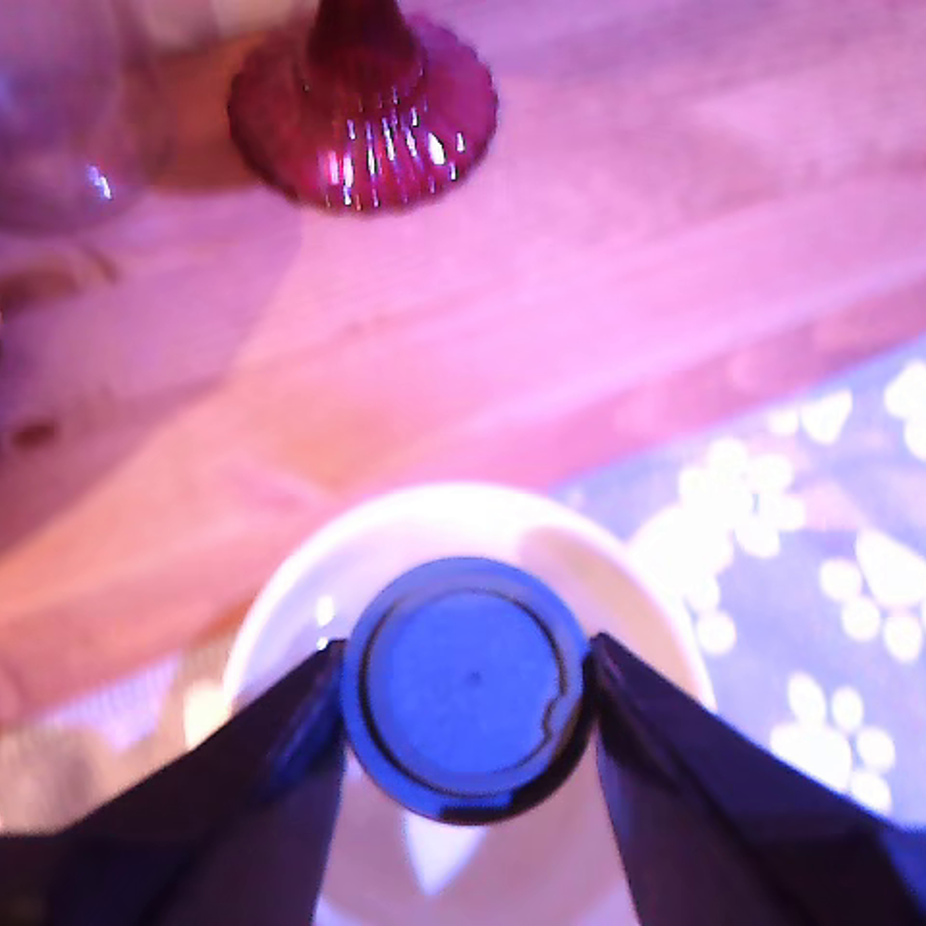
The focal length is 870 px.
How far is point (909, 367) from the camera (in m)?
0.262
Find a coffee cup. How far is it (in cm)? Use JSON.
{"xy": [610, 577], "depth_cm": 15.7}
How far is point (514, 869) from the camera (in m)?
0.195
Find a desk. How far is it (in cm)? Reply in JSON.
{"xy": [639, 253], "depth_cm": 28.3}
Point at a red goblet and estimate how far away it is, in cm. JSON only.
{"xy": [361, 108], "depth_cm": 27.9}
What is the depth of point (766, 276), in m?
0.279
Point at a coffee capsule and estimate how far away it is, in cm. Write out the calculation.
Position in the image: (465, 689)
Endpoints: (464, 558), (464, 824)
Size in the image = 824 - 558 = 266 px
Real size: about 3.5 cm
Distance from the camera = focal length * real size / size in the image = 870 * 3.5 / 266 = 11.4 cm
